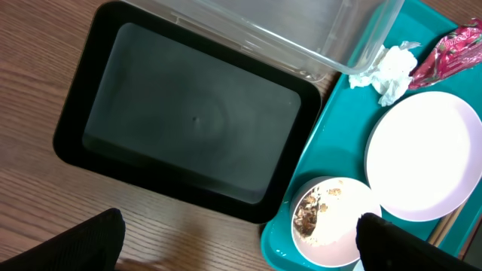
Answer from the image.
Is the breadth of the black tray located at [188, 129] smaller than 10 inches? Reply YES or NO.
YES
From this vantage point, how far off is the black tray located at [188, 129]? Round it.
about 12 inches
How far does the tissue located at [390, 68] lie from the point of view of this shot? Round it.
about 12 inches
